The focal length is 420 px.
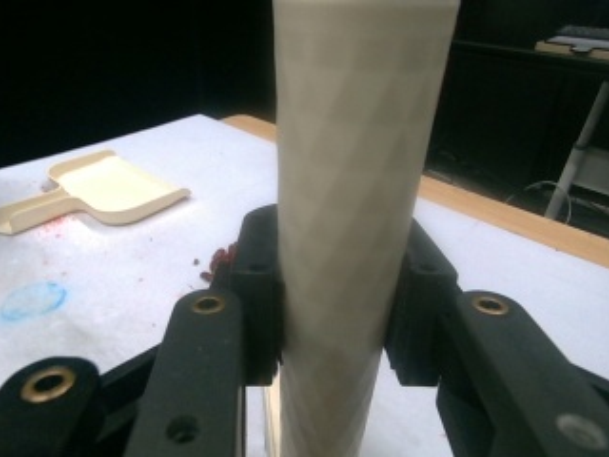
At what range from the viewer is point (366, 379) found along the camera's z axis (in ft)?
0.293

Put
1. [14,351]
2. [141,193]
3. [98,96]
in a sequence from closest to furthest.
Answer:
1. [14,351]
2. [141,193]
3. [98,96]

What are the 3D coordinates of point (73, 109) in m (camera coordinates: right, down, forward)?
(-0.644, -0.331, 1.127)

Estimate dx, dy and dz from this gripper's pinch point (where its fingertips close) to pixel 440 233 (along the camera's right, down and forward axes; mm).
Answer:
(138, -1, 329)

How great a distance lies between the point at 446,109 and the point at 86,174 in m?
1.820

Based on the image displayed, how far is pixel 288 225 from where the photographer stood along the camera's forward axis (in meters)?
0.073

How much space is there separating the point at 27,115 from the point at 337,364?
1.234 meters

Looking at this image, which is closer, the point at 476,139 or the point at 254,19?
the point at 254,19

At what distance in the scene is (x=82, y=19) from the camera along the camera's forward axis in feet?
3.540

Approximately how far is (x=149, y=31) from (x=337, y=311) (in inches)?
55.13

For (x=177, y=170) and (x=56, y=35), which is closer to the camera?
(x=177, y=170)

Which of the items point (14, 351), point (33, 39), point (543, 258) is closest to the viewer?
point (14, 351)

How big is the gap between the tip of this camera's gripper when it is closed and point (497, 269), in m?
0.333

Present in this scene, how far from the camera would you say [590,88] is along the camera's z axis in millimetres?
1404

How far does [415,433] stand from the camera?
10.10 inches

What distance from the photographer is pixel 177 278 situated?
36.5 cm

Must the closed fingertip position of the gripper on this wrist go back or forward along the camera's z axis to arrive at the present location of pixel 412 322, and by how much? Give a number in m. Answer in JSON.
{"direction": "back", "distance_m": 0.034}

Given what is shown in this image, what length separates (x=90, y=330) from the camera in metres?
0.312

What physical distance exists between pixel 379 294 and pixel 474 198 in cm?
51.6

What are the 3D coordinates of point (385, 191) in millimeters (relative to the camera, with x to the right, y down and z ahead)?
(13, -6, 65)

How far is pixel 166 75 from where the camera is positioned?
4.387ft

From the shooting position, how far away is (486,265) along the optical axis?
0.399 m

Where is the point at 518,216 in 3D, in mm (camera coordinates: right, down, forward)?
(262, -15, 513)

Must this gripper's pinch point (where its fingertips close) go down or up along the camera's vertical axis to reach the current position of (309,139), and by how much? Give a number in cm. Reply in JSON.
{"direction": "up", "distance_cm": 2.0}

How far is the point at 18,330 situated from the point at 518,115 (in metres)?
1.807

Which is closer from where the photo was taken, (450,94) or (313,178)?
(313,178)

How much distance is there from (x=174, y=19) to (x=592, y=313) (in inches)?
53.80
